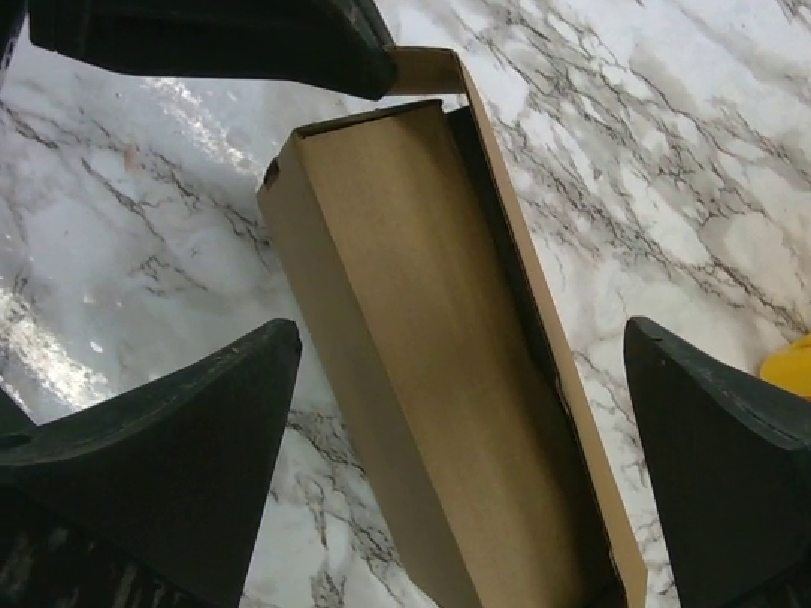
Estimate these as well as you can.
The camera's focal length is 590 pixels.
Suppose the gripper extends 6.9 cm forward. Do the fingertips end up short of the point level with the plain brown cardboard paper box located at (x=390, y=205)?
no
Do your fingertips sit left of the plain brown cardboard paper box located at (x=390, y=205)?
no
